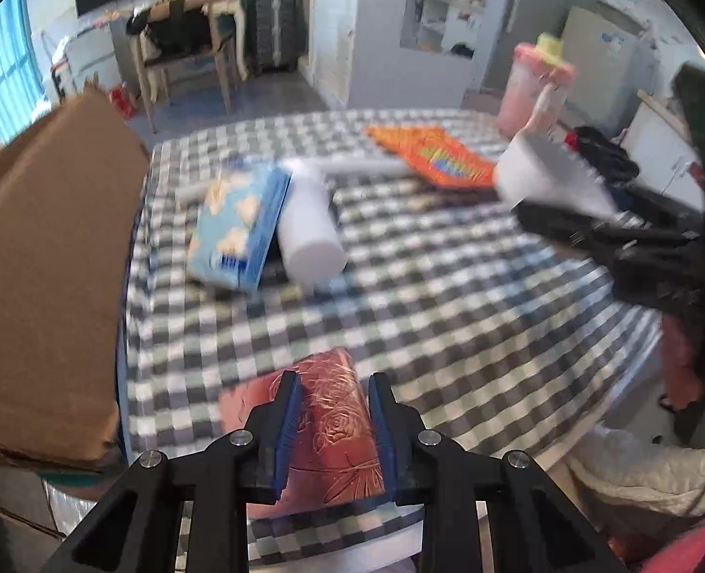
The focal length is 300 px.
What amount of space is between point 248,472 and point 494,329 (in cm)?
15.8

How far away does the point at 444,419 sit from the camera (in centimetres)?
14.1

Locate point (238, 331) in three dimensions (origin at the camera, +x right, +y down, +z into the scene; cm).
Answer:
(-6.2, 2.4, 15.4)

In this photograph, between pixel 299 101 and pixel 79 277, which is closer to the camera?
pixel 79 277

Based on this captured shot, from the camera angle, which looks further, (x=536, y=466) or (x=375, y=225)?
(x=375, y=225)

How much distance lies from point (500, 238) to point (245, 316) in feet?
0.644

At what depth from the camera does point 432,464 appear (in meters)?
0.067

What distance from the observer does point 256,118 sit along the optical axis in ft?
4.345

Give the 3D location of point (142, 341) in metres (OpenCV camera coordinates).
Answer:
(-0.117, 0.029, 0.137)

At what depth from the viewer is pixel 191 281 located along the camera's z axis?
17.0 cm

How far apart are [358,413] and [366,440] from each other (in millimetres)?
11

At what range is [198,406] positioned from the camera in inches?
5.00

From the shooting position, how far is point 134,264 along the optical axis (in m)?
0.163

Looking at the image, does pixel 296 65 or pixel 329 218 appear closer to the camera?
pixel 329 218

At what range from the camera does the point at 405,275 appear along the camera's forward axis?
0.624 feet

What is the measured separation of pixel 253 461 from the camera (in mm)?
68

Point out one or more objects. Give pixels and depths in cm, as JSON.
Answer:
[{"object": "pink rose-embossed pouch", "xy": [329, 411], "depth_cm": 10.6}]

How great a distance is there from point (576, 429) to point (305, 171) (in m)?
0.241
